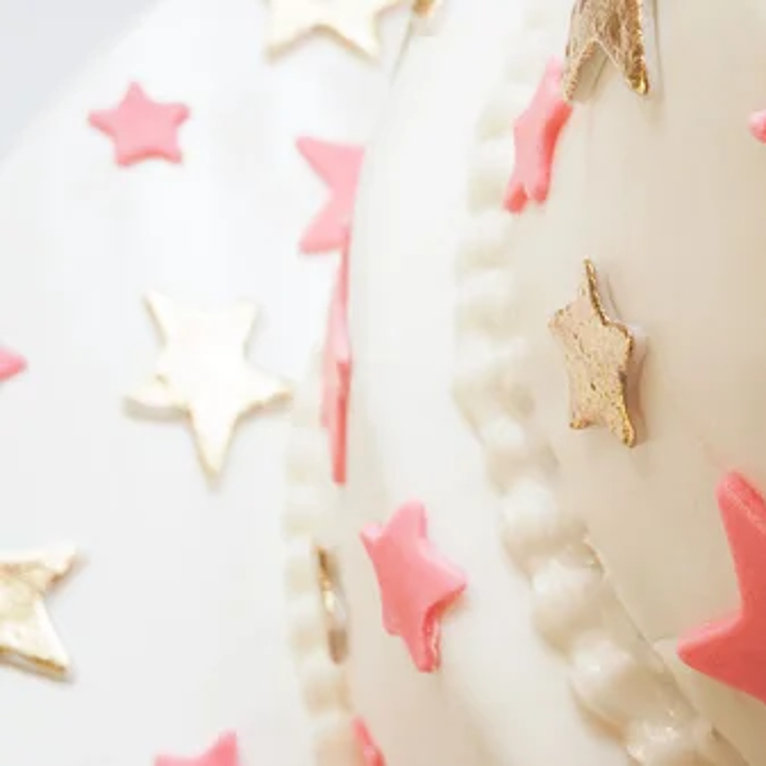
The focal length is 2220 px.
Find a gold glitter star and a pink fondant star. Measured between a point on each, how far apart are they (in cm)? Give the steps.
Gold glitter star: at (596, 362), depth ≈ 26.2 cm
Pink fondant star: at (337, 369), depth ≈ 32.9 cm
Difference in the image plane ≈ 4.1 cm
Depth difference = 32.9 - 26.2 = 6.7 cm
Distance = √(difference in the image plane² + depth difference²) = √(4.1² + 6.7²) = 7.9 cm
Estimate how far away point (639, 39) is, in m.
0.250
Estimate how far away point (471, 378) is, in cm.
30.1
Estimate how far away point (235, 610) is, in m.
0.369
